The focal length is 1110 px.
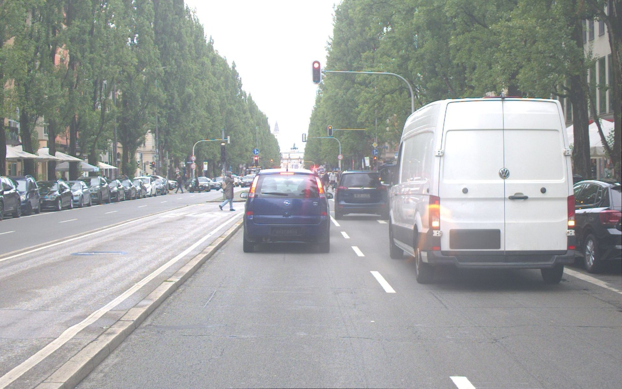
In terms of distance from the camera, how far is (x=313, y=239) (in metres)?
21.5

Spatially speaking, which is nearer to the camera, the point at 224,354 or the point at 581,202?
the point at 224,354

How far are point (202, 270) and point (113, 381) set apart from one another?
834cm

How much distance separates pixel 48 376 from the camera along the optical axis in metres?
7.86

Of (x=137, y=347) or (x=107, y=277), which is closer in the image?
(x=137, y=347)

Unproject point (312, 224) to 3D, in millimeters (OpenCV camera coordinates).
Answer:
(64, 627, 20832)

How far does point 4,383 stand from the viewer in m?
7.57

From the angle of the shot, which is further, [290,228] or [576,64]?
[576,64]

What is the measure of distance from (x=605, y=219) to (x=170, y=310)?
297 inches

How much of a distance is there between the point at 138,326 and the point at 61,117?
6804cm

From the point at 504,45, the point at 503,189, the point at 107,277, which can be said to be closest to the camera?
the point at 503,189

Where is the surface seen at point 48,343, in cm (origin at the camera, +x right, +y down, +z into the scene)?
(-219, 128, 936)

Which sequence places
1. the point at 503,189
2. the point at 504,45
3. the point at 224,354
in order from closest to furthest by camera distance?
the point at 224,354 → the point at 503,189 → the point at 504,45

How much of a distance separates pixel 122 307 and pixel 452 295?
4.41 metres

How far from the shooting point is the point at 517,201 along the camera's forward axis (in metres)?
14.2

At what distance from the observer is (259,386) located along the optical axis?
26.5 feet

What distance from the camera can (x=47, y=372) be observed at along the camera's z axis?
8011mm

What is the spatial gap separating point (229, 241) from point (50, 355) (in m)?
14.3

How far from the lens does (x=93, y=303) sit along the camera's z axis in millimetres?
12114

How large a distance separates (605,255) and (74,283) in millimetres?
7886

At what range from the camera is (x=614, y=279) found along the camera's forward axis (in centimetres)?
1605

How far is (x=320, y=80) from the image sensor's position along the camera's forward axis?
47544mm

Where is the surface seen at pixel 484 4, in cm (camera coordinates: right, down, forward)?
(692, -727, 4374)
